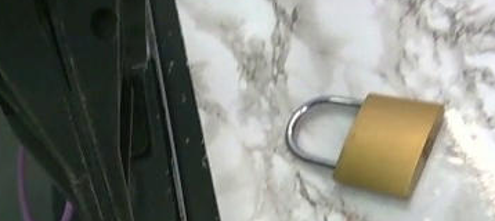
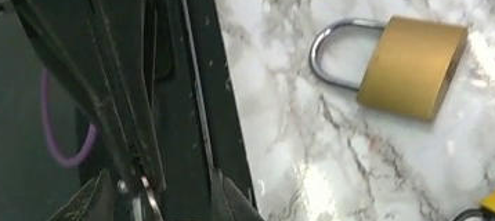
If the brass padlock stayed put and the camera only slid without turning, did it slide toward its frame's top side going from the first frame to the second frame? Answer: no
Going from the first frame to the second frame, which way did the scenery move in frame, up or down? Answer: up
